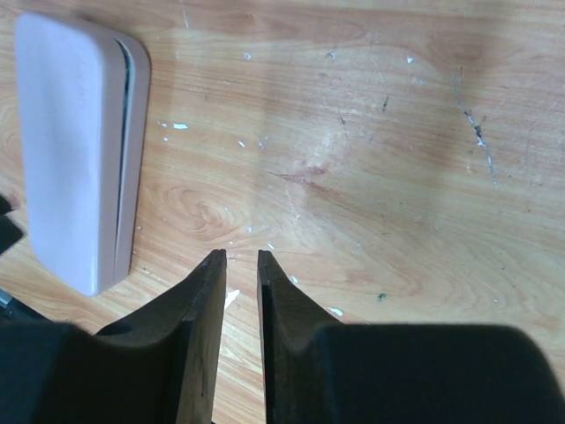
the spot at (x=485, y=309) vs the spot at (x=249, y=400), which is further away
the spot at (x=249, y=400)
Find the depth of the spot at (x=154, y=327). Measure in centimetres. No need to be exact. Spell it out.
seven centimetres
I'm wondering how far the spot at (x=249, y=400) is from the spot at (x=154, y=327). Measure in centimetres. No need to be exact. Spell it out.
twenty centimetres
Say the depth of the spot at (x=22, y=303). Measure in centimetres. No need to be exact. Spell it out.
thirty-six centimetres
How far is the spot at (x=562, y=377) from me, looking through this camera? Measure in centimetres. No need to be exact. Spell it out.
sixteen centimetres
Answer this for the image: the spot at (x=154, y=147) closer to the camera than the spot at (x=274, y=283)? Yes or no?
no
